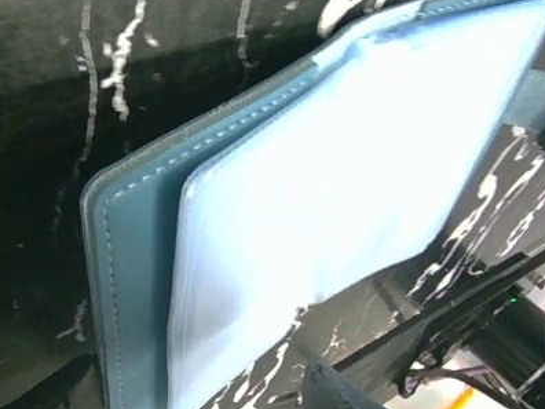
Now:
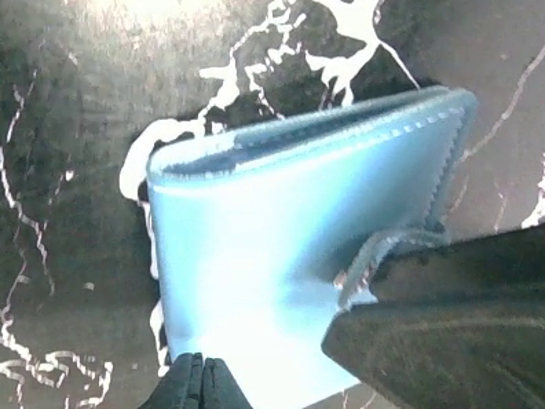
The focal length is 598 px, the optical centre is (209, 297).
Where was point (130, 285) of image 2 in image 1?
hidden
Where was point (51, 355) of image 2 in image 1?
hidden
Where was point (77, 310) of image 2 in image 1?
hidden
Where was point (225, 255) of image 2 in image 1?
[385, 102]
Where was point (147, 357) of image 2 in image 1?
hidden
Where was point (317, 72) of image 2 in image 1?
out of view
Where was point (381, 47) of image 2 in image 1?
out of view
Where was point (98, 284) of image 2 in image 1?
hidden
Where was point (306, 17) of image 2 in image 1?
out of view
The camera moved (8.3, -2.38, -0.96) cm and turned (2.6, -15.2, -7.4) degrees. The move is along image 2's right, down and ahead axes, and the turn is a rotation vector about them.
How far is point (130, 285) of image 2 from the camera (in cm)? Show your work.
Match in image 1: hidden, so can't triangulate
Depth by eye ≈ 15.3 cm
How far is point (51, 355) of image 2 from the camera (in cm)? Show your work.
Match in image 1: hidden, so can't triangulate
Depth by eye ≈ 16.1 cm
